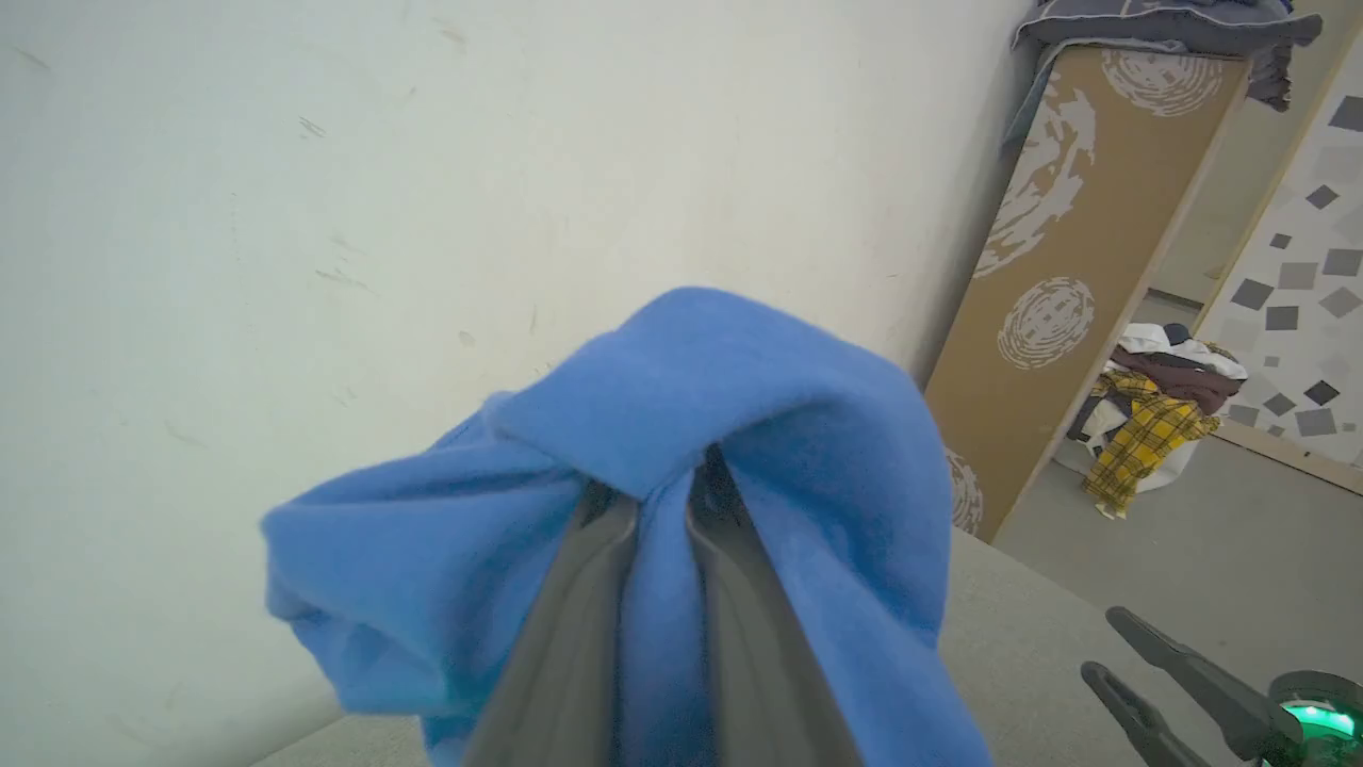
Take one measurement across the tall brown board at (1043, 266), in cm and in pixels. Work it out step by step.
Physical size ≈ 25.3 cm
Endpoints: (986, 240), (1134, 309)
Size in the image = √((1134 − 986)² + (309 − 240)²) = 163 px
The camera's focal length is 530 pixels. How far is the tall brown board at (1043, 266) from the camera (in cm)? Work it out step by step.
Depth = focal length × physical size ÷ size in the image = 530 × 25.3 ÷ 163 = 82.3 cm
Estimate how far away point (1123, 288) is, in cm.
81.2
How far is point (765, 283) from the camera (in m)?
0.667
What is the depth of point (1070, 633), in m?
0.544
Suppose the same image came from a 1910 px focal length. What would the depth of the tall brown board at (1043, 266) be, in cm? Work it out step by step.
Depth = focal length × physical size ÷ size in the image = 1910 × 25.3 ÷ 163 = 296.5 cm
